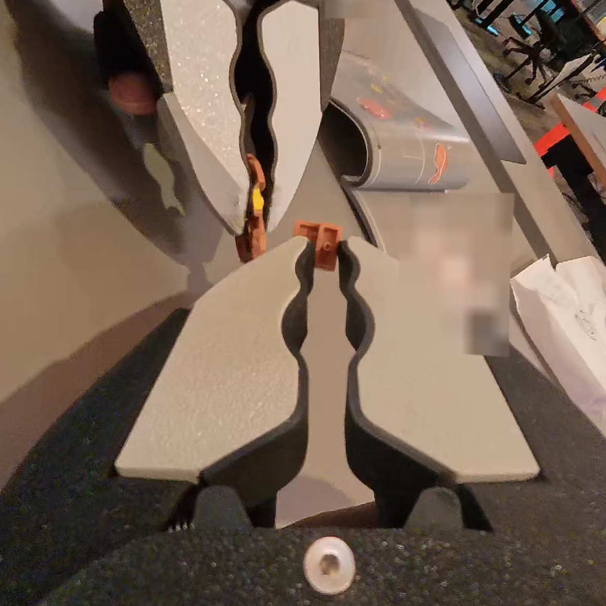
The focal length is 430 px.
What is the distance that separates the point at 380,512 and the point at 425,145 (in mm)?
242

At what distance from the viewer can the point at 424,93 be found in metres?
0.447

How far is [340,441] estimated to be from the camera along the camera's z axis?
0.210 metres

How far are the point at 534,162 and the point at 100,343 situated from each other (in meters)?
0.593

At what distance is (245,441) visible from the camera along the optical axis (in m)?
0.070

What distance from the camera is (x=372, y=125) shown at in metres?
0.275

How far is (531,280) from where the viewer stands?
36.6 centimetres

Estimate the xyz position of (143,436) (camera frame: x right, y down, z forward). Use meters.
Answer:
(-0.025, 0.021, 0.071)

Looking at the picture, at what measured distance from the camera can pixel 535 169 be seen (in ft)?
1.807

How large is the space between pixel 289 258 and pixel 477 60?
2.223 feet

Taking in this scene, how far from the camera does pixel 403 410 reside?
0.074m

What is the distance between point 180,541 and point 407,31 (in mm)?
592

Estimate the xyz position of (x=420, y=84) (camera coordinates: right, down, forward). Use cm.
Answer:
(13.3, -24.6, 45.0)

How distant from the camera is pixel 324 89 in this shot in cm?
17.1

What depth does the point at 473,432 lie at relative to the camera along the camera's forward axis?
0.229 feet

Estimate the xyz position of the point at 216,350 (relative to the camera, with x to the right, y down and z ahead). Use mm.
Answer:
(-17, 9, 86)
